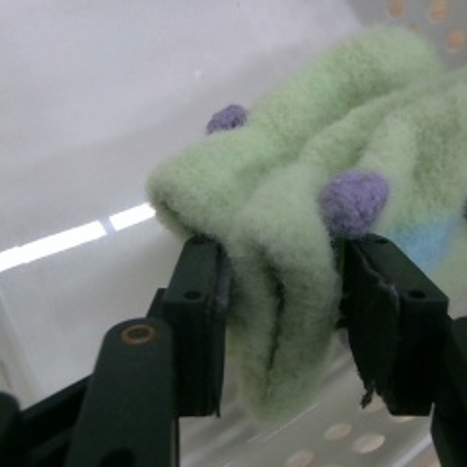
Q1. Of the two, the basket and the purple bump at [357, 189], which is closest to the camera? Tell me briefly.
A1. Going with the purple bump.

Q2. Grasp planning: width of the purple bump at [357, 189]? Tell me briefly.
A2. I'd put it at 1.2 centimetres.

